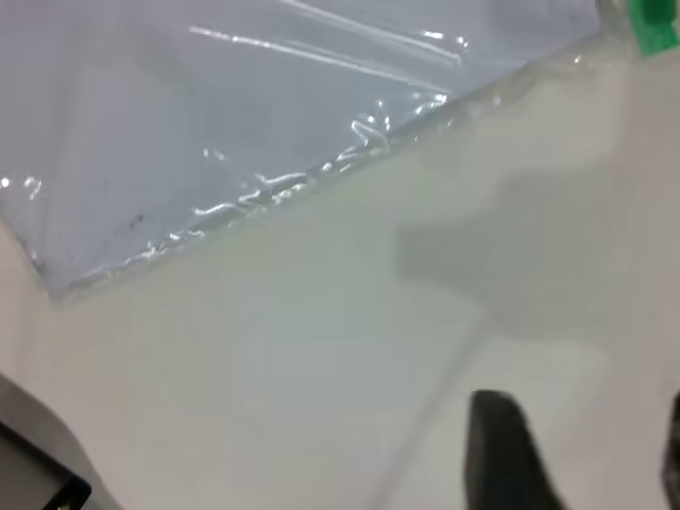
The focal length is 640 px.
In this picture, how far from the camera is the point at column 656, row 69? Give it in centimeters.
19.1
How far is the point at column 538, row 410 from where the picture was taken? Give it in centimeters.
23.7
Which is nearer to us in this shot, the point at column 72, row 339 or the point at column 207, row 74?
point at column 207, row 74
depth check: the point at column 206, row 27 vs the point at column 201, row 405, which is farther
point at column 201, row 405
